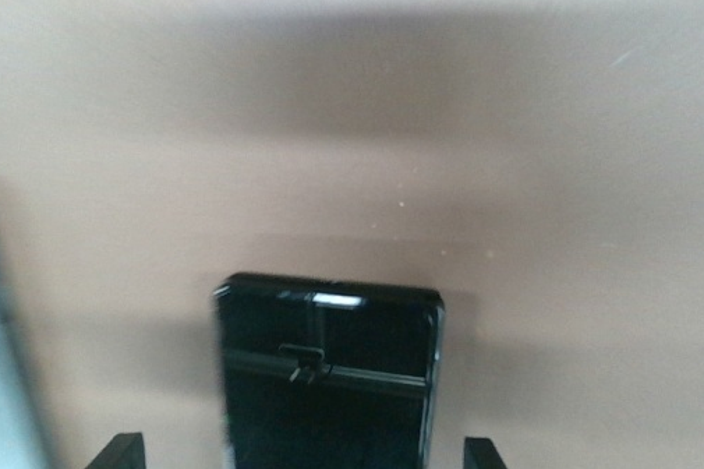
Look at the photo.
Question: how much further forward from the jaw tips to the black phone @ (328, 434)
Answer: Close to 1.6 centimeters.

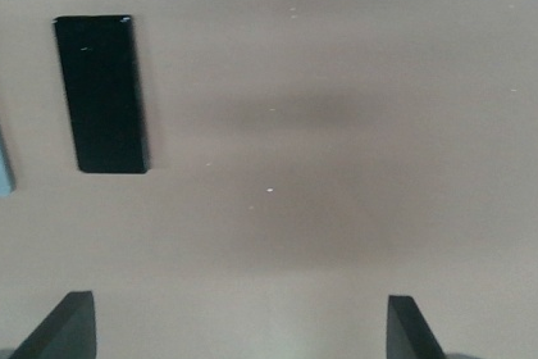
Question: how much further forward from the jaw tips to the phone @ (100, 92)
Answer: Close to 31.5 centimeters.

